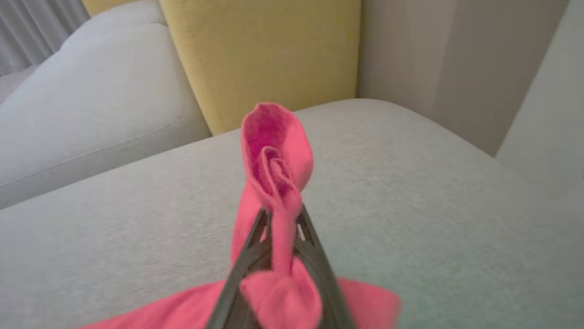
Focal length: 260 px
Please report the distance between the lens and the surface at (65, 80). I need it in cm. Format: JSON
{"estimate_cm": 66.7}
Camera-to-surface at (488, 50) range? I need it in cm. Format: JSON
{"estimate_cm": 38.5}
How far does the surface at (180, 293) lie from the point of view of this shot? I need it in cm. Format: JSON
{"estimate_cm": 16.3}
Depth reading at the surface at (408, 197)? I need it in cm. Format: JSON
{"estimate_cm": 23.1}
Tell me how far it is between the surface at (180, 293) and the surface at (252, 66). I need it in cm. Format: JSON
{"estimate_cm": 35.3}
